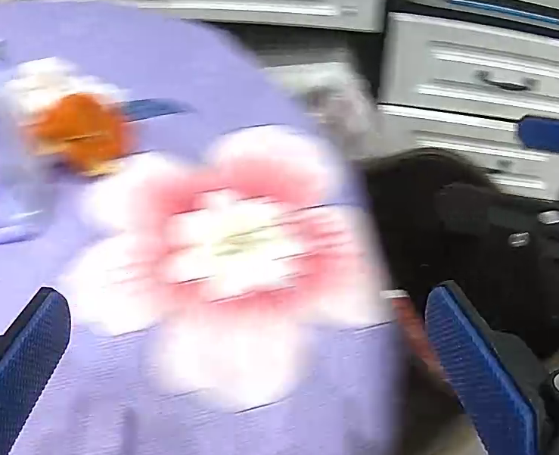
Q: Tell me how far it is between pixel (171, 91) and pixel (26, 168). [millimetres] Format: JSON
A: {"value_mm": 129}
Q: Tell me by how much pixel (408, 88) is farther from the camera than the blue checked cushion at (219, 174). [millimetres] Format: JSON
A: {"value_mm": null}
